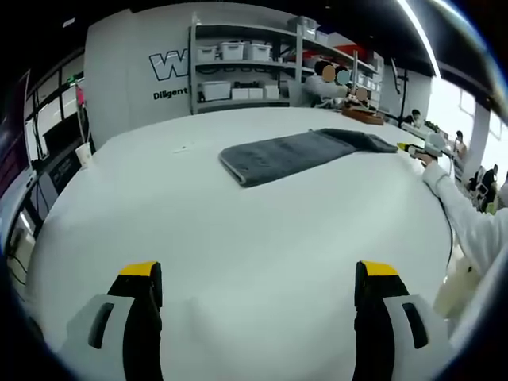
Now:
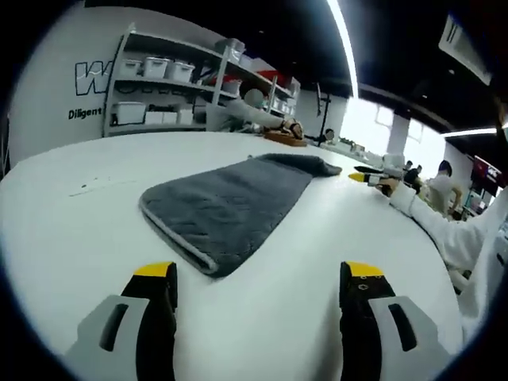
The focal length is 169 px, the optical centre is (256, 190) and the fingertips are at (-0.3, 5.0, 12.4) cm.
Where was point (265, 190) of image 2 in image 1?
[305, 153]
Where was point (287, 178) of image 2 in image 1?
[330, 149]
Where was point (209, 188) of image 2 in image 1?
[264, 149]
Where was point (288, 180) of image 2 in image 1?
[330, 150]
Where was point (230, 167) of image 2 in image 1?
[290, 137]
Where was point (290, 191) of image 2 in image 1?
[324, 157]
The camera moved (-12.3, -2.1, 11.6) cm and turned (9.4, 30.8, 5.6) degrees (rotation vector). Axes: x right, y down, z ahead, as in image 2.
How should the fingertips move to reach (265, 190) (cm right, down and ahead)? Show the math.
Same point in image 1: (305, 153)
Lens distortion: small
With the camera's turn undone = (305, 153) rotated by (-9.4, -30.8, -5.6) degrees = (209, 182)
Disparity in x = 209 - 265 = -56 px
Pixels from centre = 209 - 256 = -47 px
Depth = (focal length × move right - pixels from centre × move ahead) / disparity = (169 × (-12.3) - (-47) × 11.6) / (-56) = (-2078.7 - (-545.2)) / (-56) = -1533.5 / (-56) = 27.4 cm
Right of the camera = (x - centre x) × depth / focal length = (265 - 256) × 27.4 / 169 = 1.5 cm
Down from the camera = (y - centre y) × depth / focal length = (190 - 190) × 27.4 / 169 = 0.0 cm
Offset = (right, down, depth) - fingertips = (1.5, 0.0, 27.4) - (-0.3, 5.0, 12.4) = (1.8, -5.0, 15.0) cm
Would the fingertips close on that exact spot? no
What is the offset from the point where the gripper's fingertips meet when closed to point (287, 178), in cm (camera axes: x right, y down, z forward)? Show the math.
Same point in image 1: (330, 149)
Lens distortion: too large to triangulate
Depth by eye ≈ 35.6 cm
Right of the camera ≈ 6.7 cm
Down from the camera ≈ -2.4 cm
Offset = (right, down, depth) - fingertips = (6.7, -2.4, 35.6) - (-0.3, 5.0, 12.4) = (7.0, -7.4, 23.2) cm
Would the fingertips close on that exact spot? no
